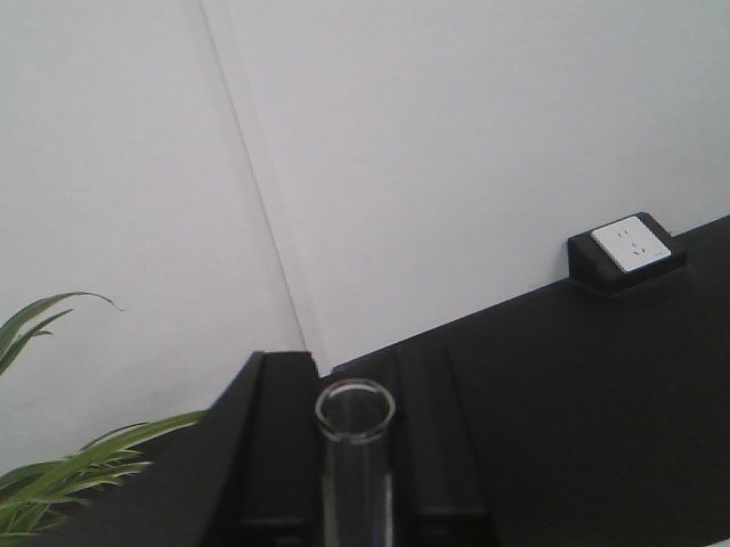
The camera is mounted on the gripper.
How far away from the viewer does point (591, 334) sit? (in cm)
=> 76.9 centimetres
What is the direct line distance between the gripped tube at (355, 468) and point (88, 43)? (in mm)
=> 655 millimetres
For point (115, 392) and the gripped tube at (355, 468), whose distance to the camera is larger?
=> Point (115, 392)
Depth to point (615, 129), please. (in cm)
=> 87.5 centimetres
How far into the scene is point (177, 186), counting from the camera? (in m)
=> 0.692 metres
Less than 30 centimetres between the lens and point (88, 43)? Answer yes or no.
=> No
